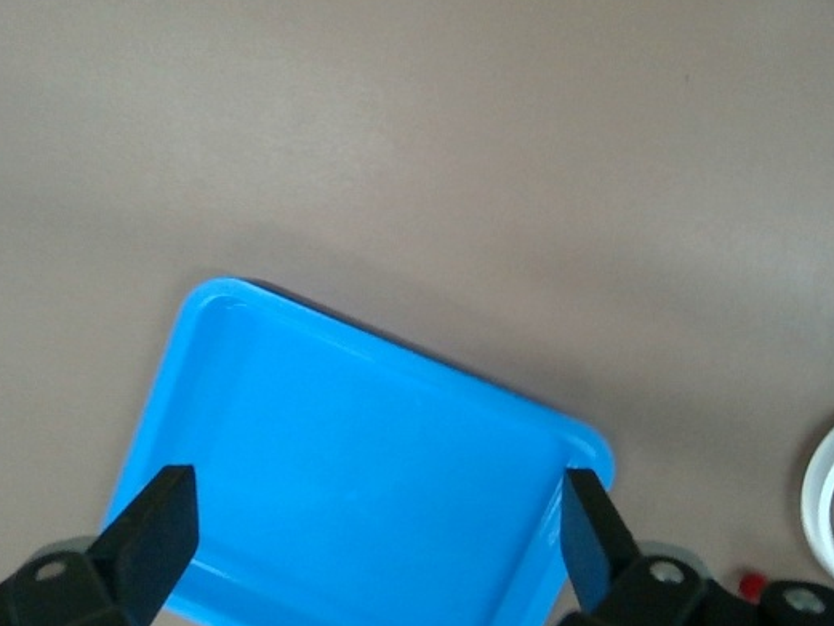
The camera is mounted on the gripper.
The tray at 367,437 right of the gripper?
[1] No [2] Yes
[1] No
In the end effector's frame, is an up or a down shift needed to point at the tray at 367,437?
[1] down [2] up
[1] down
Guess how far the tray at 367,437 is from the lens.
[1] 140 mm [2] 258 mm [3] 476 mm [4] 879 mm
[3] 476 mm
